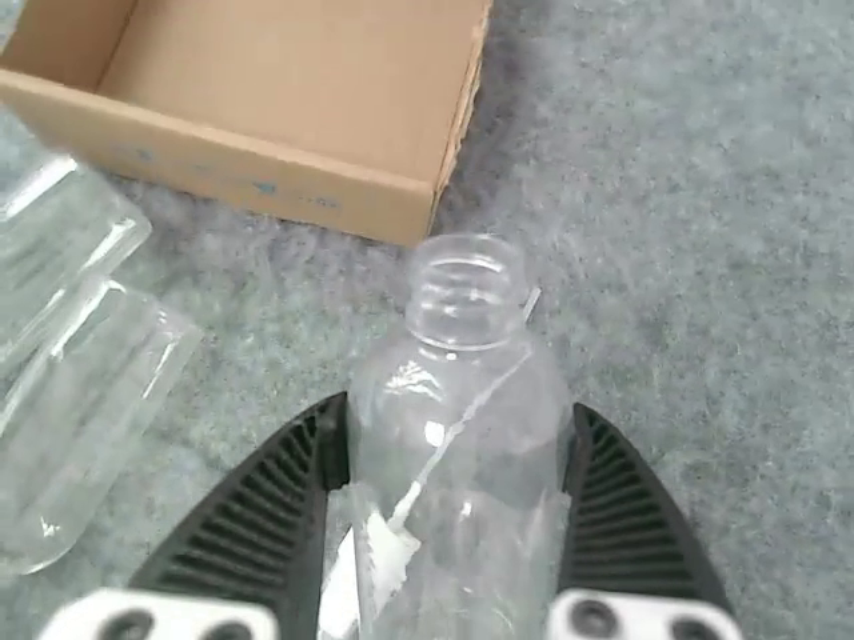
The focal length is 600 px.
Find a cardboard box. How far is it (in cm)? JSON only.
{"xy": [268, 166], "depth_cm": 20.7}
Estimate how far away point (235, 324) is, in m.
0.242
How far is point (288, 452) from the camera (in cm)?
11.3
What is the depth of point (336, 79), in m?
0.271
